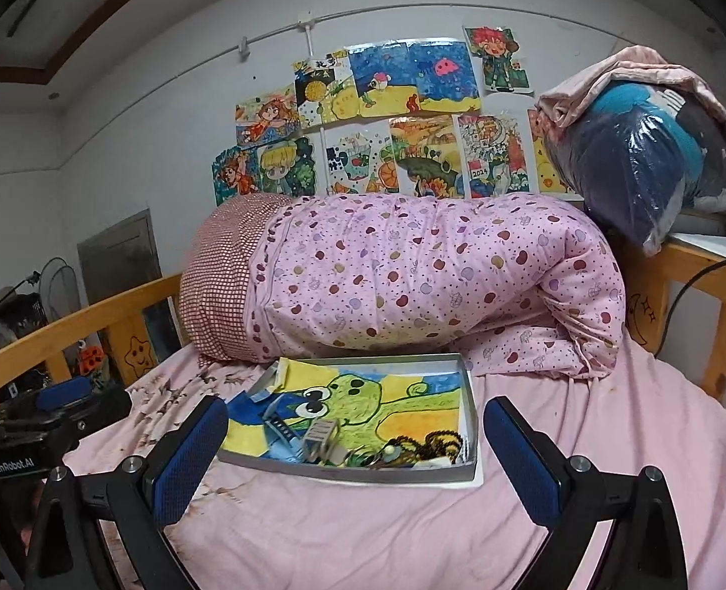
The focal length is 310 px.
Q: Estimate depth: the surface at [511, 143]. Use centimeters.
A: 103.8
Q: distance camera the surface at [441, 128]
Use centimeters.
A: 106.6
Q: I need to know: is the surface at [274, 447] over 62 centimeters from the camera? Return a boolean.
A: false
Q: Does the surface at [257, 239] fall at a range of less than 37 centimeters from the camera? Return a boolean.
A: false
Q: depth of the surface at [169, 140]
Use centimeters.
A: 122.1
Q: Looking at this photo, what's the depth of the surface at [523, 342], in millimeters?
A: 461
